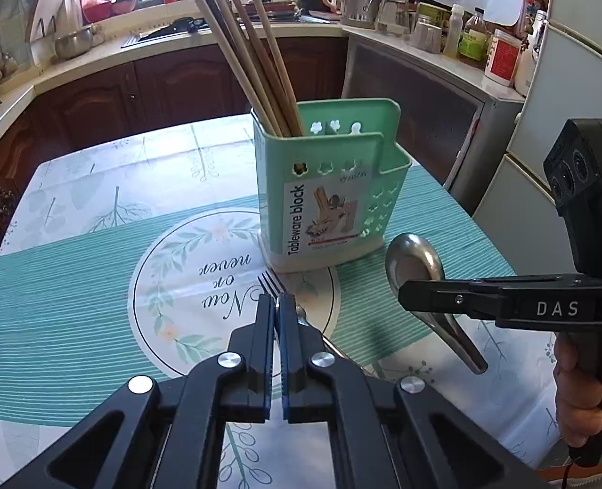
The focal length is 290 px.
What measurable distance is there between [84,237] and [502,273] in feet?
1.659

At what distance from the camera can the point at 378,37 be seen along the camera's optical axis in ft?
2.374

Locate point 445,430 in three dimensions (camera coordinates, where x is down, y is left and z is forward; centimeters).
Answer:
(5.1, -4.0, 6.0)

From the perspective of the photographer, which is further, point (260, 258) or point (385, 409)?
point (260, 258)

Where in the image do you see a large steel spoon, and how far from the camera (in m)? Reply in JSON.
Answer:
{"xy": [415, 262], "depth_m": 0.182}

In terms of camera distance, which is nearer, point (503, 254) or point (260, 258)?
point (260, 258)

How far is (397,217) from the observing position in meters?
0.335

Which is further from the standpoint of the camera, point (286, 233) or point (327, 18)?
point (327, 18)

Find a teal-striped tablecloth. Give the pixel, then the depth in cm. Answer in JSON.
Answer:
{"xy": [73, 285], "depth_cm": 23.5}

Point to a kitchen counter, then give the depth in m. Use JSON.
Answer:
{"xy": [106, 54], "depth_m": 0.572}

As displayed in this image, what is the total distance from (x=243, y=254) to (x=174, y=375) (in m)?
0.136

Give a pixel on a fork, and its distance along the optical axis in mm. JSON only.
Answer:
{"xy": [270, 283], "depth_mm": 266}

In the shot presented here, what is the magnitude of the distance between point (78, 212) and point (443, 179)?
0.795m

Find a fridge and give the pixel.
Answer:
(568, 83)

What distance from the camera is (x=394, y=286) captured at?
0.202 m

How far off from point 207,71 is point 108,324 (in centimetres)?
82.1

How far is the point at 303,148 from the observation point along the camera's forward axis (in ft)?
0.584

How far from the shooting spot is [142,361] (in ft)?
0.663

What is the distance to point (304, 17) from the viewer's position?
964 millimetres

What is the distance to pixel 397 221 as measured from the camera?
33.1 centimetres

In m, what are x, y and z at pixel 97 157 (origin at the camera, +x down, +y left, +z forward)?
(-0.143, 0.342, 0.385)

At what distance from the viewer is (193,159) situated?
1.267ft

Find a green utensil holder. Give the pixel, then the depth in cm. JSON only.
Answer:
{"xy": [323, 191], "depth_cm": 20.4}
